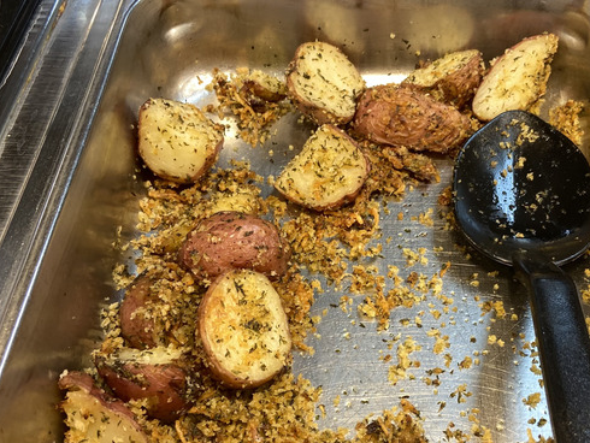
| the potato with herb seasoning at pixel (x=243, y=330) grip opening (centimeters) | 4.3 |
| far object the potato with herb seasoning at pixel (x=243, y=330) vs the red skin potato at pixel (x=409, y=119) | red skin potato |
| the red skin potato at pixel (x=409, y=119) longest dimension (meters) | 0.068 |
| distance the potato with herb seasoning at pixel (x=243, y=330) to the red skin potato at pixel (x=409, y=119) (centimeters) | 16.0 |
